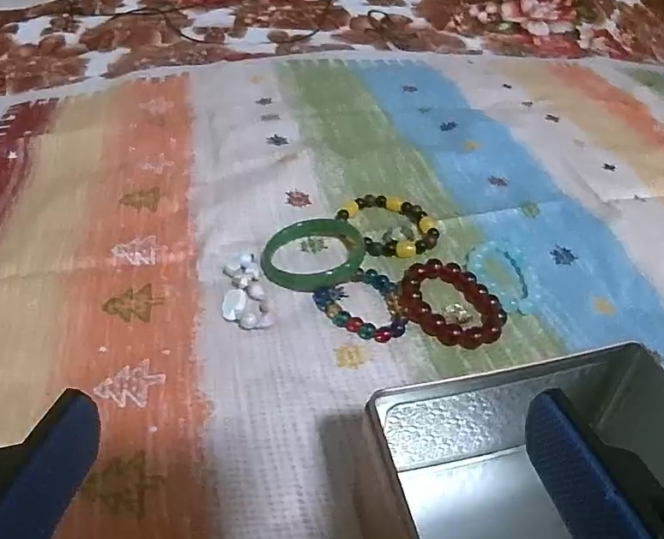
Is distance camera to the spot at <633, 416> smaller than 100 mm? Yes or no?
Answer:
No.
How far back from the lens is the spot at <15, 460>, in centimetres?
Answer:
7.6
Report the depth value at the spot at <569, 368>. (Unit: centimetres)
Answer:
22.7
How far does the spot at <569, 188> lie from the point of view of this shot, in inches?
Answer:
18.5
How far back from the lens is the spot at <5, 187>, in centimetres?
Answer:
45.4
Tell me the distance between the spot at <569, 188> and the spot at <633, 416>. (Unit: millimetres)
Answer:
297
